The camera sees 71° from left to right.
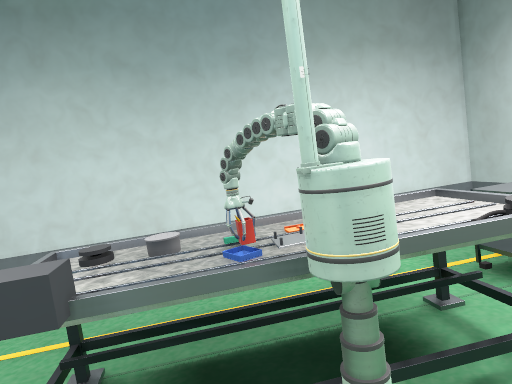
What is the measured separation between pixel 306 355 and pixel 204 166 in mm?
4362

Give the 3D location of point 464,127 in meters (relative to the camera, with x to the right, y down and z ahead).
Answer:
(4.083, -1.263, 7.023)

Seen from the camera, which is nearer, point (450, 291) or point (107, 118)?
point (450, 291)

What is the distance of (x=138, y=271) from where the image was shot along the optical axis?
1672 mm

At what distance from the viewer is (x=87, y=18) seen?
566.8 centimetres

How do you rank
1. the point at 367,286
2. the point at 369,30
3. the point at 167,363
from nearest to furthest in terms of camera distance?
the point at 367,286
the point at 167,363
the point at 369,30

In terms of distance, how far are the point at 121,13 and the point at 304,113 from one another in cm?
585.6

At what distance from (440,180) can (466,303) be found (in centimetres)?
497.4

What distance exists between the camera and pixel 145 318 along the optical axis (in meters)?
3.124

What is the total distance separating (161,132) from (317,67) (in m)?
2.974

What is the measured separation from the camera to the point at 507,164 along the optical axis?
6271 mm

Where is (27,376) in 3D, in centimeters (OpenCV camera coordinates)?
(-154.5, 124.7, 242.4)

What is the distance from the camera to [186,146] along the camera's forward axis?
607.9 centimetres

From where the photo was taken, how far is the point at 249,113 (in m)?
6.236

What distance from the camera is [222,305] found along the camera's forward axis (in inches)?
125.10

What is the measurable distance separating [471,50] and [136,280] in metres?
7.460

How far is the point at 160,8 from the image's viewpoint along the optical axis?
5855 mm

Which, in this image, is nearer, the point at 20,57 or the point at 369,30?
the point at 20,57

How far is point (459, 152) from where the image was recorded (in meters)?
7.040

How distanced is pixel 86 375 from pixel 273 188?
457.7cm

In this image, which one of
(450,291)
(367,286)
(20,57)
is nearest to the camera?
(367,286)

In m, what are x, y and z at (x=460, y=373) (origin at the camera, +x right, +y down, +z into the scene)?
(1.063, 0.943, 1.863)

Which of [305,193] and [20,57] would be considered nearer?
[305,193]
